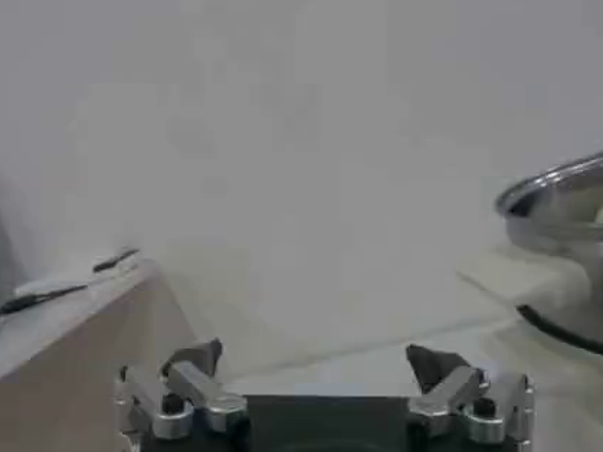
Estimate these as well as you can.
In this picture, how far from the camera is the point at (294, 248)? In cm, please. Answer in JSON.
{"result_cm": 68.9}
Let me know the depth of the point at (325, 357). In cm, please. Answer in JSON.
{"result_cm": 70.2}
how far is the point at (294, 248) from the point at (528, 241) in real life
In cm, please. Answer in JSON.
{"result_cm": 42.0}
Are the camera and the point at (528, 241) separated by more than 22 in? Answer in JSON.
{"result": false}
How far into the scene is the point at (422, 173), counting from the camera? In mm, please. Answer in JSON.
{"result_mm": 645}
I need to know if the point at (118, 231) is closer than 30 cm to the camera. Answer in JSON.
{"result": false}
